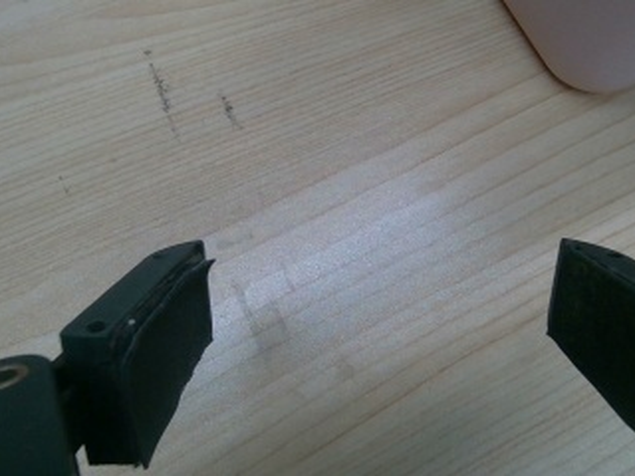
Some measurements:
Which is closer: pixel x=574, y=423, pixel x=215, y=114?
pixel x=574, y=423
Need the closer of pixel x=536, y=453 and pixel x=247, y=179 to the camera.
pixel x=536, y=453
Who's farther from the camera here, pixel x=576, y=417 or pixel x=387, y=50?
pixel x=387, y=50
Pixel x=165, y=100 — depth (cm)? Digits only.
16.3
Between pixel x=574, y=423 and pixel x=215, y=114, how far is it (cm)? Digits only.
15.8
